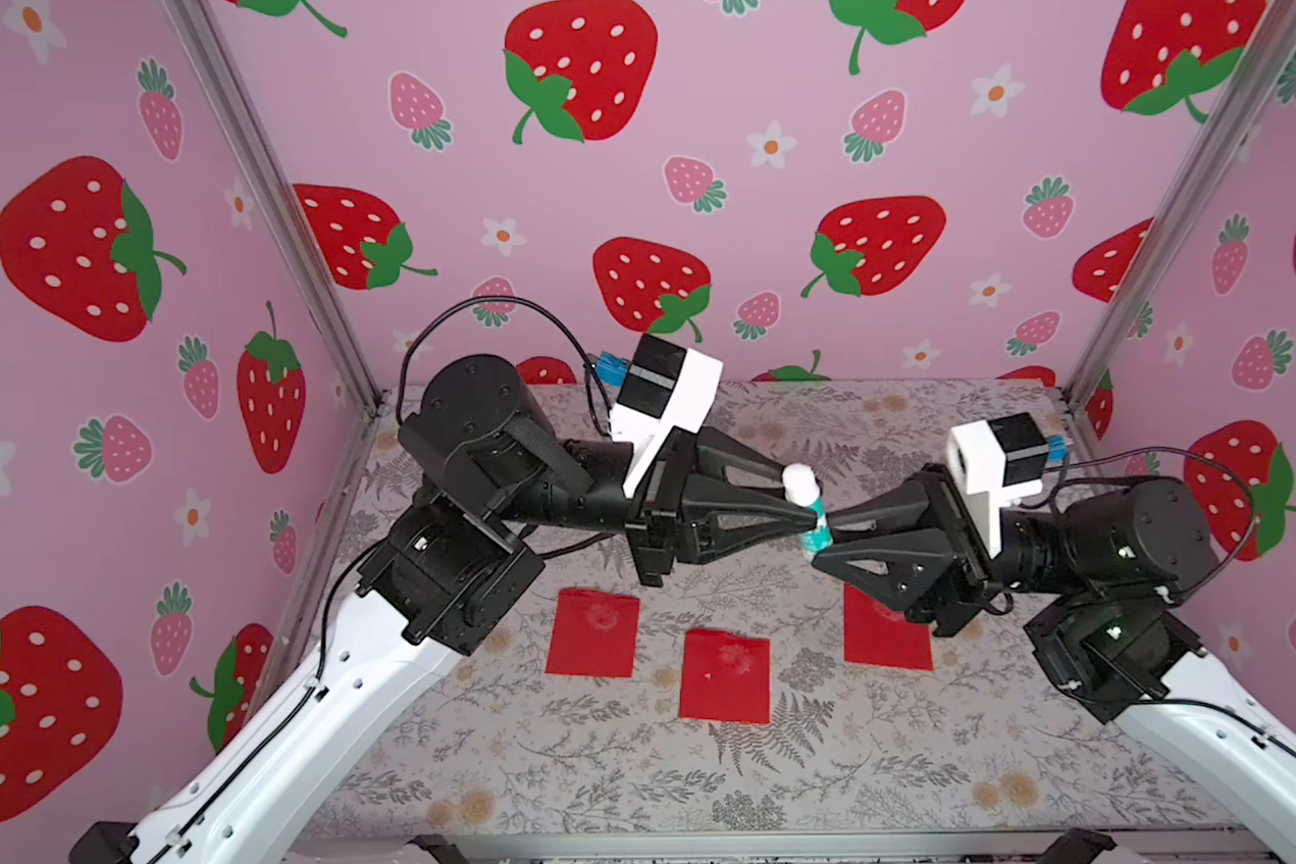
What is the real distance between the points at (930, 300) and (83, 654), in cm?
111.9
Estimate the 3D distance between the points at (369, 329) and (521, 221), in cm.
32.7
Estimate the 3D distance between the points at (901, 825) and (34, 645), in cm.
85.3
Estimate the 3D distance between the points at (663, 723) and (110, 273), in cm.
74.4
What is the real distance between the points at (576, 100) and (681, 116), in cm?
13.1
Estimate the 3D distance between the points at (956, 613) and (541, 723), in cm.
58.4
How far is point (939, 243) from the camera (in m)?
1.068
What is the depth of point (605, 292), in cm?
113.3
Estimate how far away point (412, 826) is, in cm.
82.3
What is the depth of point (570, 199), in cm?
101.3
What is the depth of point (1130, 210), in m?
1.031
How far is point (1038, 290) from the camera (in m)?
1.132
